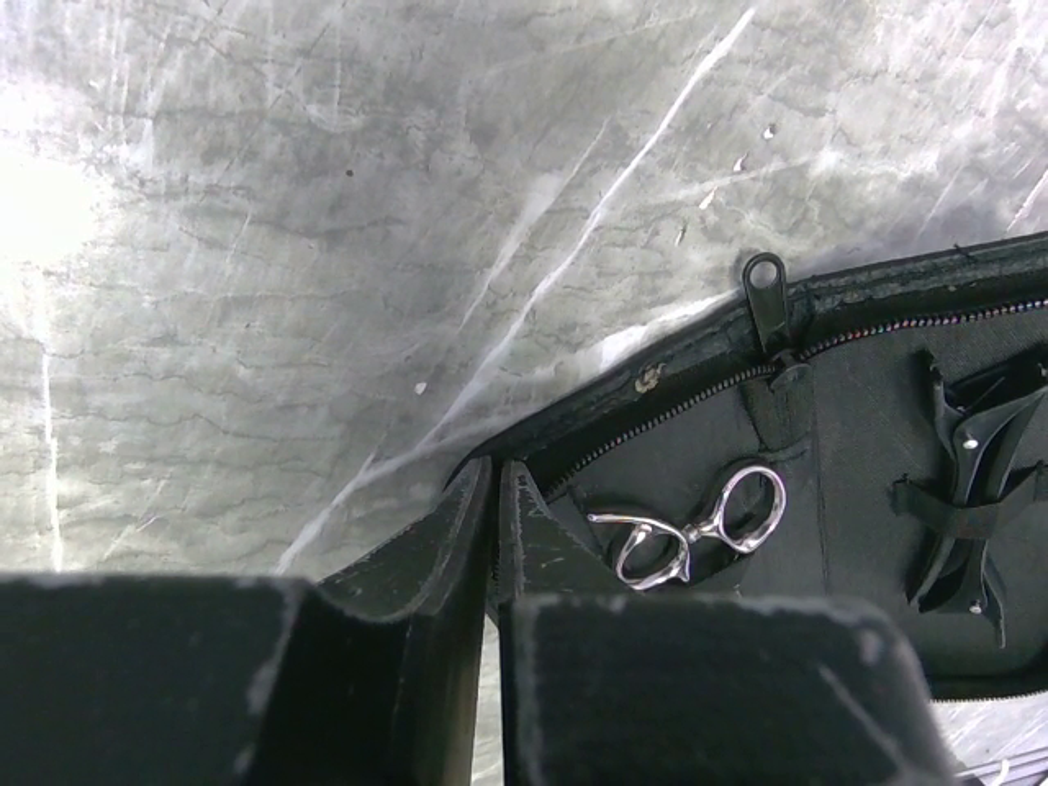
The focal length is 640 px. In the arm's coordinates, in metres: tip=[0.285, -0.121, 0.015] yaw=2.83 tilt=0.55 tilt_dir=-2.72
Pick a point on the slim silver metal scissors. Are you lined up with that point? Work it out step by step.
Slim silver metal scissors: pixel (645, 528)
Where the gripper would land: (486, 457)
Gap right in the picture ~ 0.044 m
Gap up in the picture ~ -0.031 m
Picture right, in the arm's axes = (cos(yaw), sin(yaw)) = (cos(2.83), sin(2.83)) = (-0.952, 0.307)
Picture up, in the arm's axes = (-sin(yaw), cos(yaw)) = (-0.307, -0.952)
Move = gap right * picture right + gap up * picture up = 0.044 * (-0.952, 0.307) + (-0.031) * (-0.307, -0.952) = (-0.032, 0.043) m
Target = tip + move = (0.285, -0.121) + (-0.032, 0.043) = (0.253, -0.078) m
Length of the move = sqrt((-0.032)**2 + 0.043**2) = 0.054 m
Lined up (within 0.02 m)? 0.054 >= 0.02, so no
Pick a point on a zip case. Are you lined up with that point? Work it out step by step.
Zip case: pixel (886, 383)
Where the gripper would land: (486, 457)
Gap right in the picture ~ 0.115 m
Gap up in the picture ~ 0.003 m
Picture right, in the arm's axes = (cos(yaw), sin(yaw)) = (cos(2.83), sin(2.83)) = (-0.952, 0.307)
Picture up, in the arm's axes = (-sin(yaw), cos(yaw)) = (-0.307, -0.952)
Move = gap right * picture right + gap up * picture up = 0.115 * (-0.952, 0.307) + 0.003 * (-0.307, -0.952) = (-0.110, 0.032) m
Target = tip + move = (0.285, -0.121) + (-0.110, 0.032) = (0.175, -0.089) m
Length of the move = sqrt((-0.110)**2 + 0.032**2) = 0.115 m
Lined up (within 0.02 m)? 0.115 >= 0.02, so no
